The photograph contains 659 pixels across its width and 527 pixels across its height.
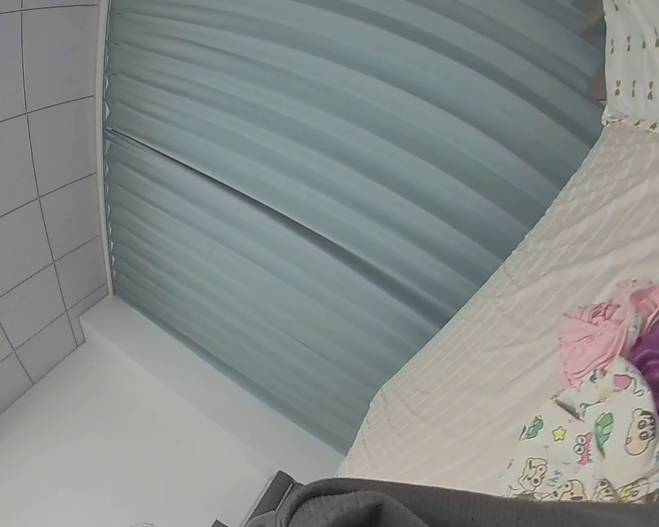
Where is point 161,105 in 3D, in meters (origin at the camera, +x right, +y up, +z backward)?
(-0.978, 1.006, -1.902)

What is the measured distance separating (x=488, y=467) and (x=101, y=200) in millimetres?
2999

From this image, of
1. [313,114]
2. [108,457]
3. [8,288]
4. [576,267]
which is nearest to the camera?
[576,267]

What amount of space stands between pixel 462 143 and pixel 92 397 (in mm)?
3432

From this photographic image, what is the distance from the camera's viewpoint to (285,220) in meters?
1.965

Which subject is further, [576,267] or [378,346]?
[378,346]

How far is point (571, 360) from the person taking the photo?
1.504 ft

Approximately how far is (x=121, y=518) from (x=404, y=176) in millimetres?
3124

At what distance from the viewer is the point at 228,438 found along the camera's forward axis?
2569 mm

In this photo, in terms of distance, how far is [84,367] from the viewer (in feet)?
8.942

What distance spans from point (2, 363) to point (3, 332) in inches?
13.37

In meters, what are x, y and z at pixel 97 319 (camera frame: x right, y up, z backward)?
(-2.245, -0.469, -2.847)

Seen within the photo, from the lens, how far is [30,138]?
5.375 feet

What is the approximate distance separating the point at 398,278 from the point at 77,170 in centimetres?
232.0

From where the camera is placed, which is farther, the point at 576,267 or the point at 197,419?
the point at 197,419

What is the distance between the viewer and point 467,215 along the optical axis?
155.4cm

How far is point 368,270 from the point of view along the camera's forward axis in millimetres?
1887

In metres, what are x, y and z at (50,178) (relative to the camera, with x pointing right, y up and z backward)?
(-1.863, 0.680, -1.908)

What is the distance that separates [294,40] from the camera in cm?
148.6

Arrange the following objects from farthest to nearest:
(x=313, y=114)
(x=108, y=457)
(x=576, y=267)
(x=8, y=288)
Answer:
(x=108, y=457) → (x=8, y=288) → (x=313, y=114) → (x=576, y=267)

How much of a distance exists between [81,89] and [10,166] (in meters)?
0.676

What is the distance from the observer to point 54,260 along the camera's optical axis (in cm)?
222.6

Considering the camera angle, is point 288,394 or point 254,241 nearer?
point 254,241
